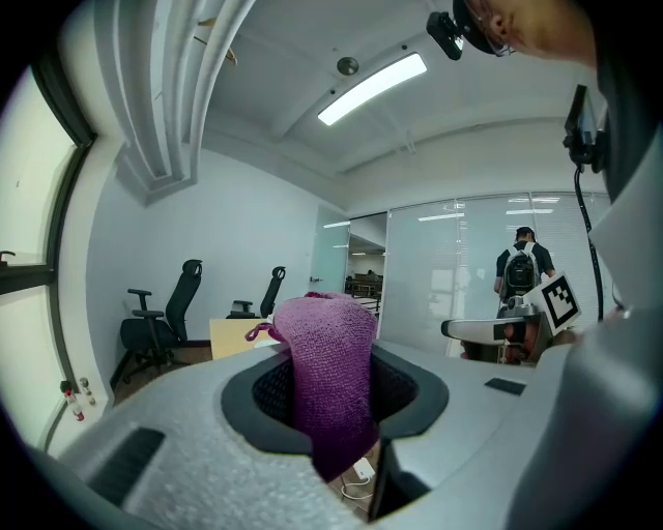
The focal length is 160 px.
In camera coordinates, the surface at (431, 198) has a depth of 212.1 cm.
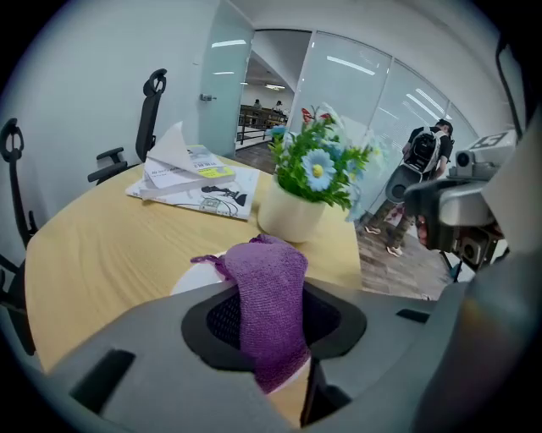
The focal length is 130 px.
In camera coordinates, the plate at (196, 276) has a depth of 12.1 cm.
